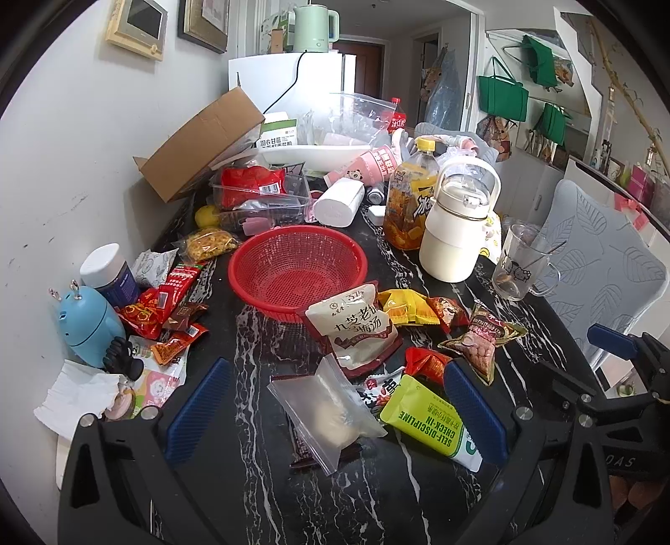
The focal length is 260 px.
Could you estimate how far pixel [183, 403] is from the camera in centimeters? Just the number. 7
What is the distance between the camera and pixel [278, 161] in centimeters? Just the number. 60
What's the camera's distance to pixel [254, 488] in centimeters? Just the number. 17
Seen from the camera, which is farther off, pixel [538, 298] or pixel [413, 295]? pixel [538, 298]
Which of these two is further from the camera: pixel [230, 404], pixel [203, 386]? pixel [230, 404]
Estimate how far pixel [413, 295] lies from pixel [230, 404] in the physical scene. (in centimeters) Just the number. 25
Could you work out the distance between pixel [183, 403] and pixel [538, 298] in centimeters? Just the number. 53
